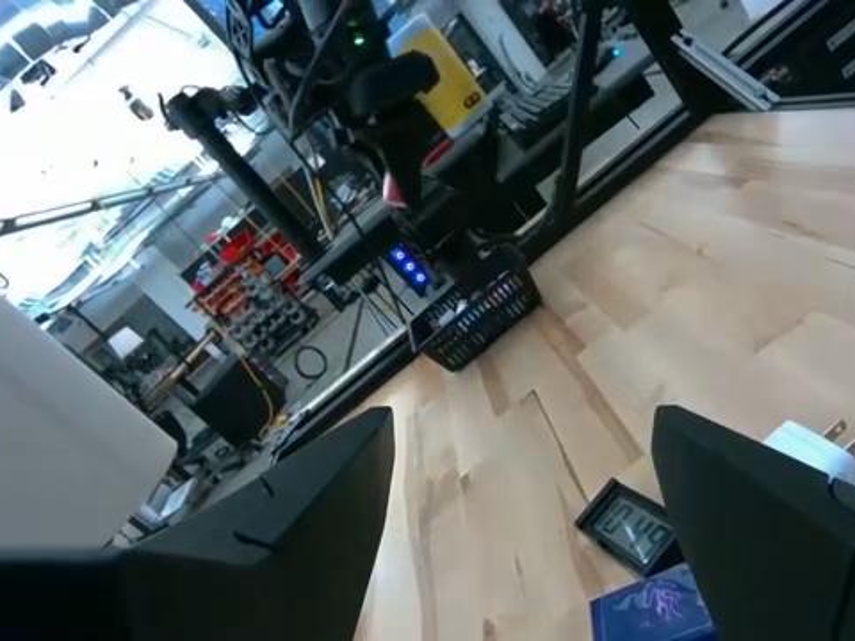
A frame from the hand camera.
How close are the fingertips to the white charger seen at x=822, y=447, distance-wise?
about 7.1 in
